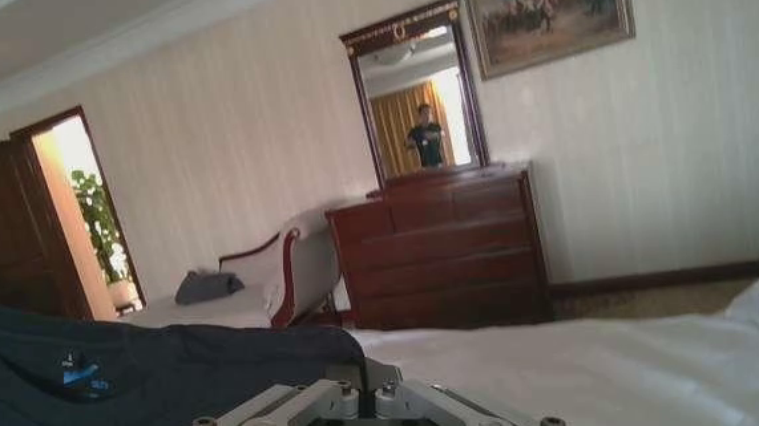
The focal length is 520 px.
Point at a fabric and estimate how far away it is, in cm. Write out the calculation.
Position in the image: (200, 287)
Endpoints: (178, 289), (238, 278)
Span in pixels = sqrt((238 - 178)**2 + (289 - 278)**2) = 61 px
Real span ~ 45.0 cm
Depth = focal length * real span / span in pixels = 520 * 45.0 / 61 = 383.6 cm
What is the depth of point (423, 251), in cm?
296.4
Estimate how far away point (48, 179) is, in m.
4.697
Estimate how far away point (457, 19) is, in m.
2.960
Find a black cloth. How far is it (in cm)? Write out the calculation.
Position in the image: (427, 138)
Endpoints: (424, 126), (429, 165)
Span in pixels = sqrt((429 - 424)**2 + (165 - 126)**2) = 39 px
Real span ~ 24.4 cm
Depth = focal length * real span / span in pixels = 520 * 24.4 / 39 = 325.3 cm
